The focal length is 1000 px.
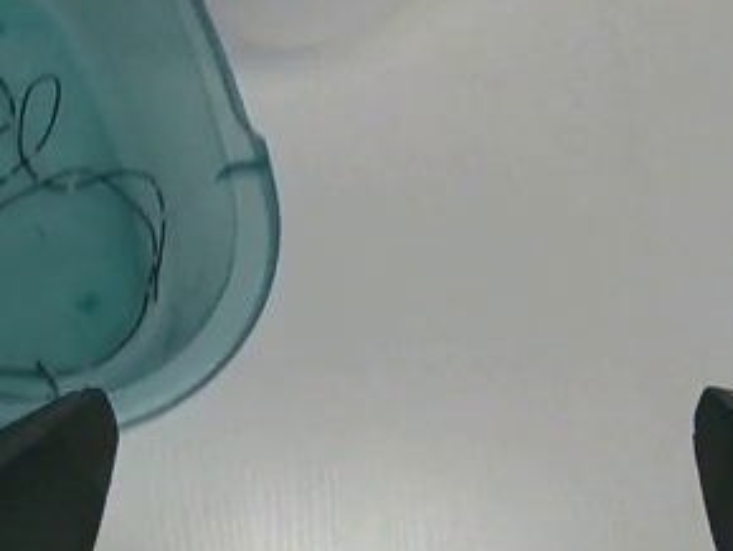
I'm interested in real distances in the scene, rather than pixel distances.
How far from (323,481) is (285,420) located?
0.031 metres

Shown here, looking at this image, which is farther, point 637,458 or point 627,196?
point 627,196

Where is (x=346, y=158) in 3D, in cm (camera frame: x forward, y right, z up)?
(47.4, -1.3, 5.5)

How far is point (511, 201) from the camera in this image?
0.499 meters

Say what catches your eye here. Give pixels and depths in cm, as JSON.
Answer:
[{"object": "teal tub", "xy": [206, 153], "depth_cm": 38.3}]

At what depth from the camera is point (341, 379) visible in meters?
0.444

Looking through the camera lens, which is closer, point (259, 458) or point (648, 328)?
point (259, 458)

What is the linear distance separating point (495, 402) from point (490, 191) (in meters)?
0.105

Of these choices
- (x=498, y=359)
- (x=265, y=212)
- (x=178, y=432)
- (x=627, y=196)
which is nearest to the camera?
(x=265, y=212)

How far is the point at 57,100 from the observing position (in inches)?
17.09

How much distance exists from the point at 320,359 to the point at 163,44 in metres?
0.148

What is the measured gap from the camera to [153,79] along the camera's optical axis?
41.0 centimetres

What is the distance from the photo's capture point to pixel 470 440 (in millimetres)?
455

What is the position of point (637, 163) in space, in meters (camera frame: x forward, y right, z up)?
(0.533, 0.142, 0.060)

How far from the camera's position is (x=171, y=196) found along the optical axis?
415mm

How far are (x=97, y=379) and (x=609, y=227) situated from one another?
0.874ft

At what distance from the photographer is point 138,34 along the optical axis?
1.345 ft

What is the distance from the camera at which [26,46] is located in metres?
0.438
